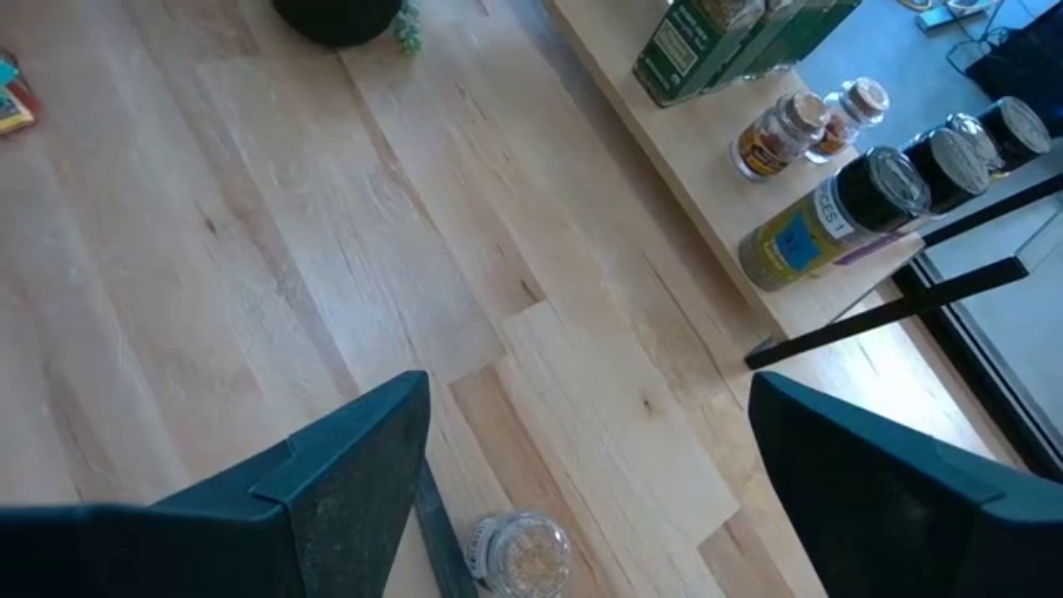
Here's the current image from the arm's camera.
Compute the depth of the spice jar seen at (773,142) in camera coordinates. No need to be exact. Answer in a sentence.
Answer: I'd estimate 15 in.
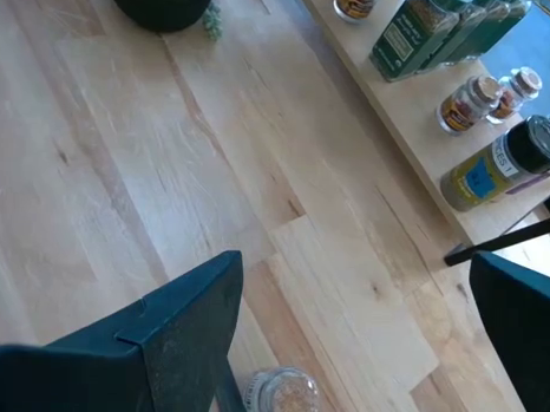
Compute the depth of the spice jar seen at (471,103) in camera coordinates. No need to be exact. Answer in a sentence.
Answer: I'd estimate 15 in.
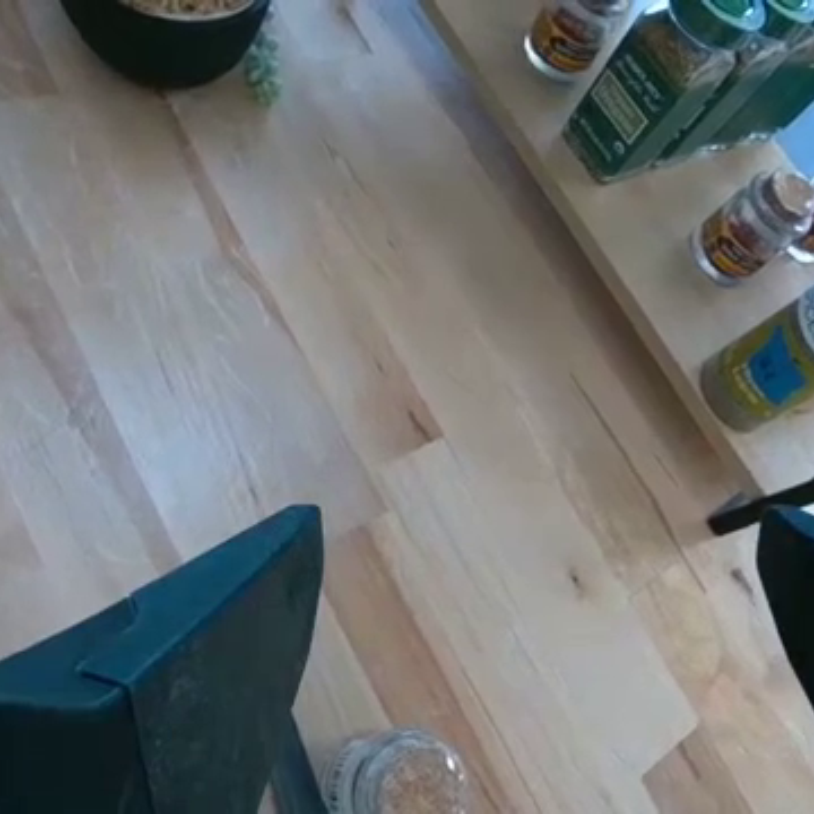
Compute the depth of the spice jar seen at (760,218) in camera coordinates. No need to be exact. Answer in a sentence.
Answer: I'd estimate 15 in.
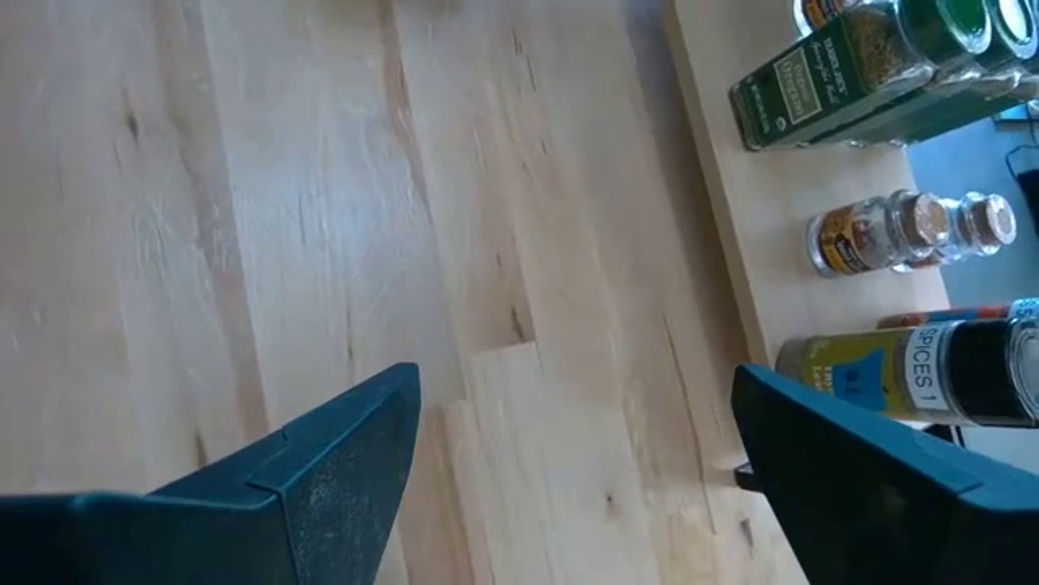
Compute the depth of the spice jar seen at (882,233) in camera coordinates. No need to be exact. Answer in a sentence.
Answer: I'd estimate 11 in.
